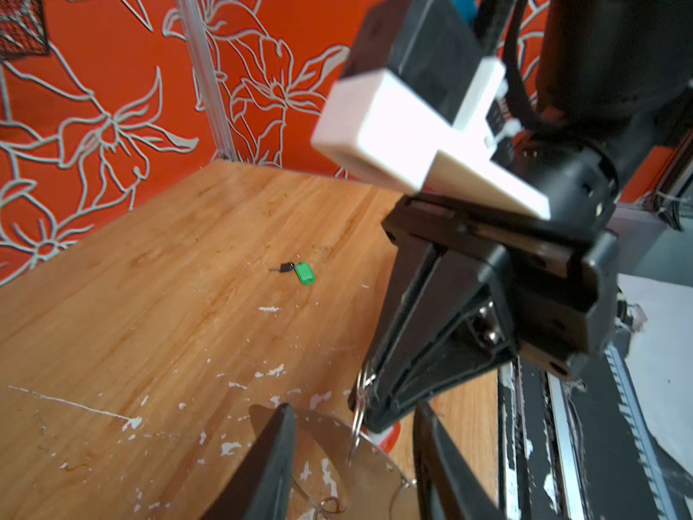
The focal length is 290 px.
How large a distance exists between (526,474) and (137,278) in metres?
0.552

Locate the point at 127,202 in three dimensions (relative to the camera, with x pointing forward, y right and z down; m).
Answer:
(0.641, -0.479, -0.119)

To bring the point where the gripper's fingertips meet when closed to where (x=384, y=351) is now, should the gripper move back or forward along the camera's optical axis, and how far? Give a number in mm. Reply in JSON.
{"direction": "forward", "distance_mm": 35}

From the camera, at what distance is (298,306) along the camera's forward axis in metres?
0.412

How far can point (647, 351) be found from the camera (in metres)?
0.345

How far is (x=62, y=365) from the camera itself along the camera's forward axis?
356 mm

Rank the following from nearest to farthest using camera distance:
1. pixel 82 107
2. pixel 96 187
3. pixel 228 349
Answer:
pixel 228 349
pixel 82 107
pixel 96 187

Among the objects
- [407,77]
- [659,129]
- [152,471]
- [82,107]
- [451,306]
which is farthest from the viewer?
[82,107]

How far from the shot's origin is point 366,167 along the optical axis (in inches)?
3.39

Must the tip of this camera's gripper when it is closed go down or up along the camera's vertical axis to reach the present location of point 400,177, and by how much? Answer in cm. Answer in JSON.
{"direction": "up", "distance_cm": 7.0}

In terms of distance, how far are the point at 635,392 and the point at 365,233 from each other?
395mm

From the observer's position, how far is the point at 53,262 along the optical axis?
19.60 inches

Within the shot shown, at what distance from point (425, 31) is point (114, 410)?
16.27 inches

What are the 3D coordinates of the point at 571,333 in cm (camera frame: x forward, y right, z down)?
(11.3, 8.8, 2.6)

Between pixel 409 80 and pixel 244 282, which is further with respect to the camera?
pixel 244 282

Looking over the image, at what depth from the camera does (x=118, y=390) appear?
33.1 centimetres

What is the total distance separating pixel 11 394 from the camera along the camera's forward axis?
1.087 feet

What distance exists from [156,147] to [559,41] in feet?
2.574

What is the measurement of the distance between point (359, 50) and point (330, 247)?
16.59 inches

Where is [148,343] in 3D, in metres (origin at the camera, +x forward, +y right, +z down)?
(0.375, -0.250, 0.099)

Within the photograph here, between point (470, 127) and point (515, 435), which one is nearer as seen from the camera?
point (470, 127)

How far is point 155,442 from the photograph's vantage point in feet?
0.957

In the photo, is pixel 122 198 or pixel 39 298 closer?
pixel 39 298

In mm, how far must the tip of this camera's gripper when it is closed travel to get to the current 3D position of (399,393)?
43

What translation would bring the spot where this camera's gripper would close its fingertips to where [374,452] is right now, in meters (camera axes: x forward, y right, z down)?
(0.035, 0.011, 0.032)

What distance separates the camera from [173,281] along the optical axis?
45.7cm

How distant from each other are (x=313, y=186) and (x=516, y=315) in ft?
1.962
